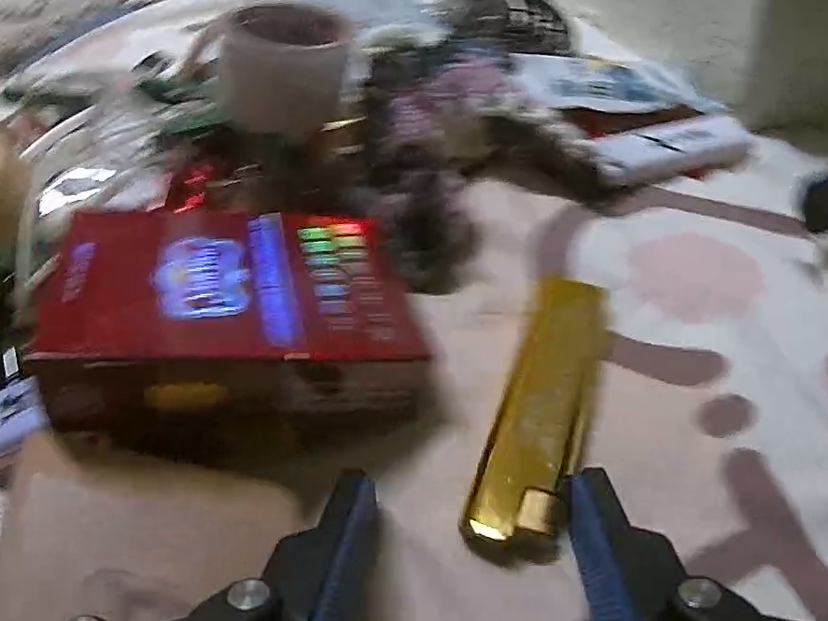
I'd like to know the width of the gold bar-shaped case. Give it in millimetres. About 20 mm.
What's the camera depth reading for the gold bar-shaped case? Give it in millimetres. About 113 mm.
